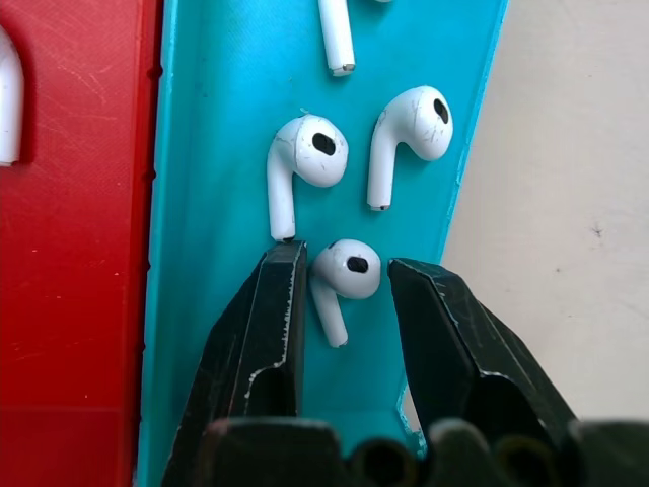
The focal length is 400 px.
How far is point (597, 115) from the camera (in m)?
0.12
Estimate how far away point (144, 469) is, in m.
0.09
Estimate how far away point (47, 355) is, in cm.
9.4
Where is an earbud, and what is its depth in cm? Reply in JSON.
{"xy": [346, 269], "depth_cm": 9.7}
